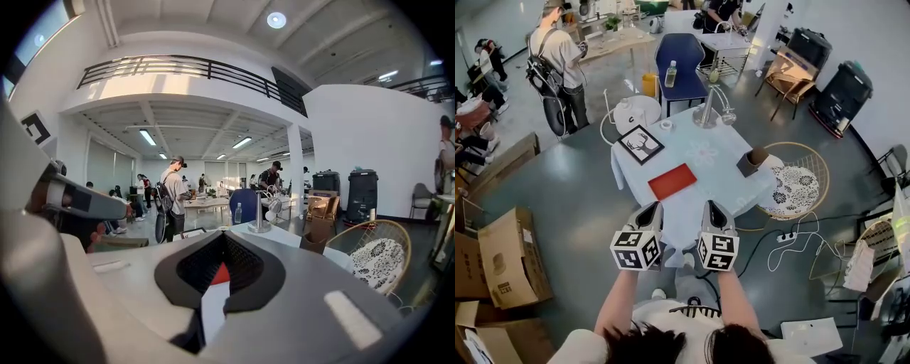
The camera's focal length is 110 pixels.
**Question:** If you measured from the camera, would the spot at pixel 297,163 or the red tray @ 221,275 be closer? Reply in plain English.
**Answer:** Of the spot at pixel 297,163 and the red tray @ 221,275, the lower depth value goes to the red tray @ 221,275.

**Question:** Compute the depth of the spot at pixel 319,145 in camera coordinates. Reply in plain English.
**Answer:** The distance from the camera to the spot at pixel 319,145 is 2.30 m.

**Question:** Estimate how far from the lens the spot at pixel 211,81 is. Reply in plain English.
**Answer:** The spot at pixel 211,81 sits 1.51 m from the camera.

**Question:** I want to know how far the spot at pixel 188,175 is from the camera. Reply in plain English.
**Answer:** The spot at pixel 188,175 is at a depth of 4.87 m.

